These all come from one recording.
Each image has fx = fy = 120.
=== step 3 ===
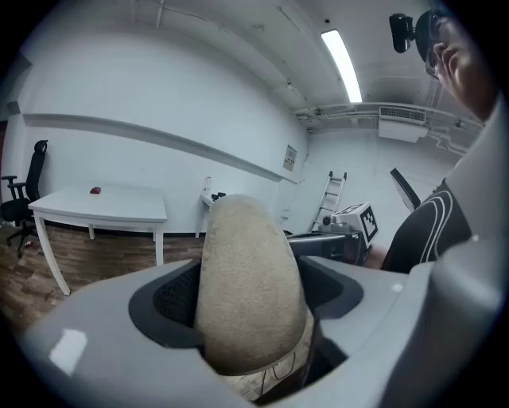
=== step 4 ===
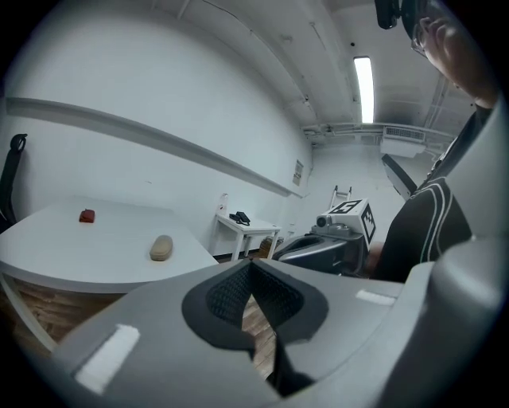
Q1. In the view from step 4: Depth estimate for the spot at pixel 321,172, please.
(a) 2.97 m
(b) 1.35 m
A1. a

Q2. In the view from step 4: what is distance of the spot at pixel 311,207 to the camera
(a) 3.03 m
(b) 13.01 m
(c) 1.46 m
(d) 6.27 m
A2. a

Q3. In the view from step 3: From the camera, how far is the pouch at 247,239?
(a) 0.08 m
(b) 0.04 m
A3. a

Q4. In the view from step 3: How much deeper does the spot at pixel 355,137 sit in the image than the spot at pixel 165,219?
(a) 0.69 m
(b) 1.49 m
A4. b

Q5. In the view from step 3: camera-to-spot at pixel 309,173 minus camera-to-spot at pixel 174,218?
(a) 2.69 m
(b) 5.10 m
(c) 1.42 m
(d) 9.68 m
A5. c

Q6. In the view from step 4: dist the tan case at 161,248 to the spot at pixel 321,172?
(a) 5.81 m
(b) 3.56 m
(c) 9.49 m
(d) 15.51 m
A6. b

